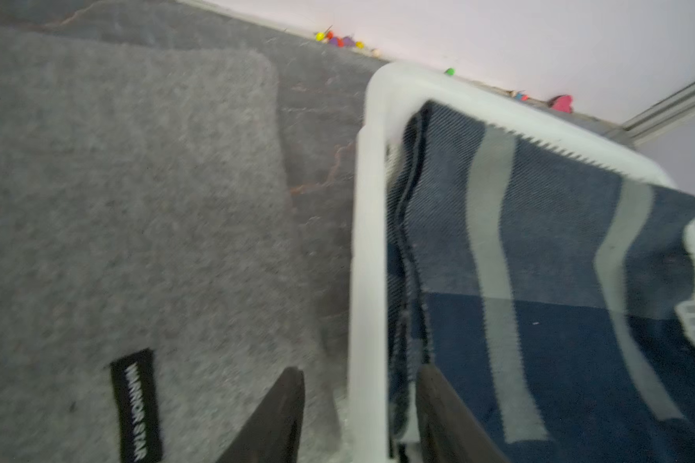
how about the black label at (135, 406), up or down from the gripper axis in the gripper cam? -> down
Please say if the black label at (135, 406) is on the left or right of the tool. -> left
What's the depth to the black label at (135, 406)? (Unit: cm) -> approx. 13.0 cm
